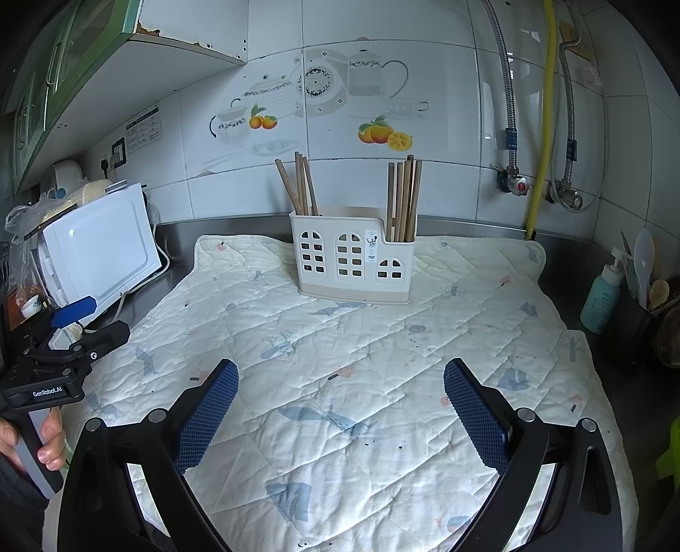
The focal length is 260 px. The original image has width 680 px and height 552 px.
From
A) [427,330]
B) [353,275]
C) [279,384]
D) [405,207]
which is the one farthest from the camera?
[353,275]

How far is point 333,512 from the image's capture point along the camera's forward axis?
15.9cm

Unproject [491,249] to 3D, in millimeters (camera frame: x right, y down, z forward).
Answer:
(292, -77, 440)

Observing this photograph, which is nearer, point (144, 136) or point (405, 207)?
point (405, 207)

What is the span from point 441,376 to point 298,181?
1.211ft

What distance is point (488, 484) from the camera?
0.520 ft

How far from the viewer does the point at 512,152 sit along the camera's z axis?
0.34m

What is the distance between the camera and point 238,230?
55.5 cm

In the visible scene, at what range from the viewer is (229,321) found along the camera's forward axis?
0.40m

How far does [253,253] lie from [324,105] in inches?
13.65

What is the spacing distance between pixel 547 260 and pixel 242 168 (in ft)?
2.25

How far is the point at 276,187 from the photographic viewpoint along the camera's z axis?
51.0 centimetres

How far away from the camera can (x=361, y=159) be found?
17.71 inches

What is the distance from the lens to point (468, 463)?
18.3 cm

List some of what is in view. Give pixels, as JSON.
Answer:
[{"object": "teal pump bottle", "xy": [604, 297]}]

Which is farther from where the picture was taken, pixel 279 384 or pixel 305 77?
pixel 305 77

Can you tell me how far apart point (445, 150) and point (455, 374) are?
44.5cm

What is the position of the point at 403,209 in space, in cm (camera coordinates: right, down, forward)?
(8.2, -10.2, 32.0)
